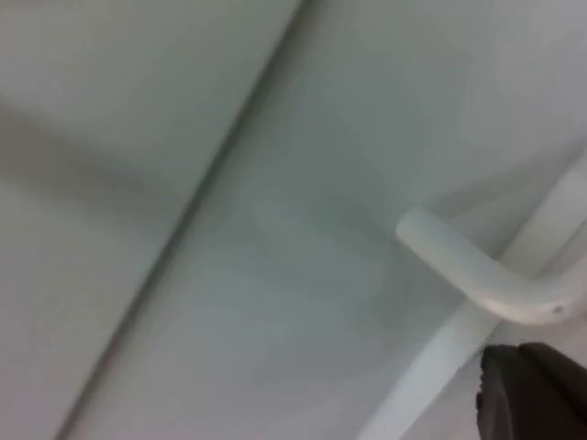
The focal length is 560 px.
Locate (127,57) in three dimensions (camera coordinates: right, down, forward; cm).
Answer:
(-3.0, -3.1, 10.2)

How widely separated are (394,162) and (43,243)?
0.08 meters

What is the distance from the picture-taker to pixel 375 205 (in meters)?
0.13

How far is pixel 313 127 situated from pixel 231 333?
5.5cm

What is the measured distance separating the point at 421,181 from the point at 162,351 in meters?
0.07

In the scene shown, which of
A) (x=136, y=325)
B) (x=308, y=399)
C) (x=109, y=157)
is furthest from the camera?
(x=308, y=399)

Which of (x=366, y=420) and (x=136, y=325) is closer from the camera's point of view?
(x=136, y=325)

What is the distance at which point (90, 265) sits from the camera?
0.12 meters

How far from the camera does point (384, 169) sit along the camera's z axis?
127mm

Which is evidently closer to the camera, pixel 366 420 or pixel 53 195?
pixel 53 195

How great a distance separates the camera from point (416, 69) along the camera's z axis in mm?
117

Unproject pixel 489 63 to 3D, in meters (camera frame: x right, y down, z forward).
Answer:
(0.041, -0.035, 0.120)

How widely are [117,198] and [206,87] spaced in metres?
0.03

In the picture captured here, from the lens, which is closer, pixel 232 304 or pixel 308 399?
pixel 232 304

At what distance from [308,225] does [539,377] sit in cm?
5.6

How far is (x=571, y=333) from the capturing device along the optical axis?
0.599 ft

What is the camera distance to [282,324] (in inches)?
5.60

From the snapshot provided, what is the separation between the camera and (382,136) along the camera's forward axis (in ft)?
0.40

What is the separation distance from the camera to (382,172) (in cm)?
12.7

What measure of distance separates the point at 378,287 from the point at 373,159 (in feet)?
0.12

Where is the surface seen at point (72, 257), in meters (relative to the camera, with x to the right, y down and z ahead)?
(-0.047, 0.006, 0.118)

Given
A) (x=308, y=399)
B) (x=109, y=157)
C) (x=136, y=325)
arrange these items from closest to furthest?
(x=109, y=157), (x=136, y=325), (x=308, y=399)

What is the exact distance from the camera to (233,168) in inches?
4.61
